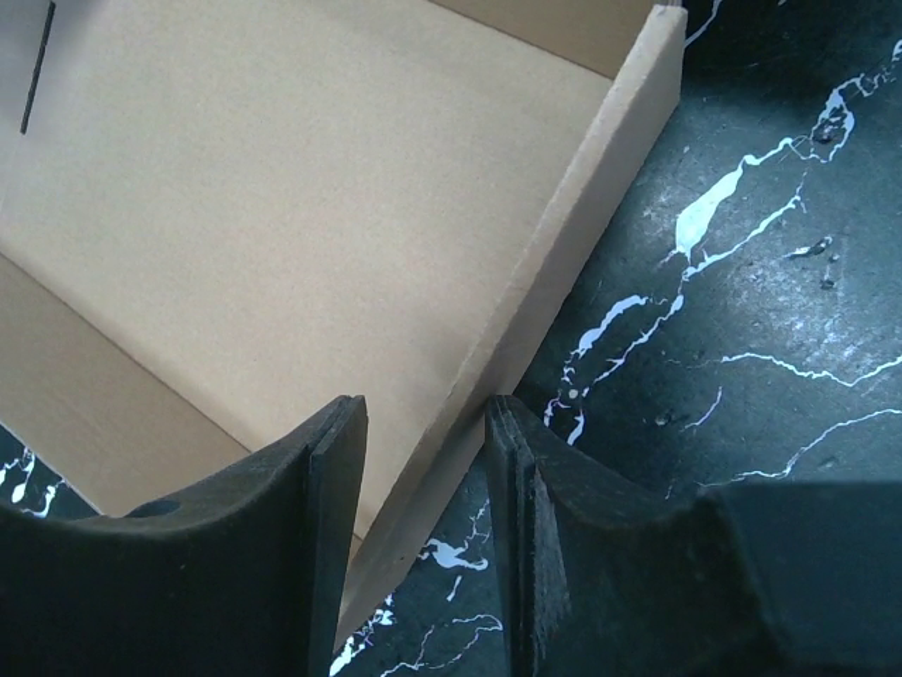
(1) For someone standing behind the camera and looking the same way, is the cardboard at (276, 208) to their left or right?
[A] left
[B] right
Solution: A
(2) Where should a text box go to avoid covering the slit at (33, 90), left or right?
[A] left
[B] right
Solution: B
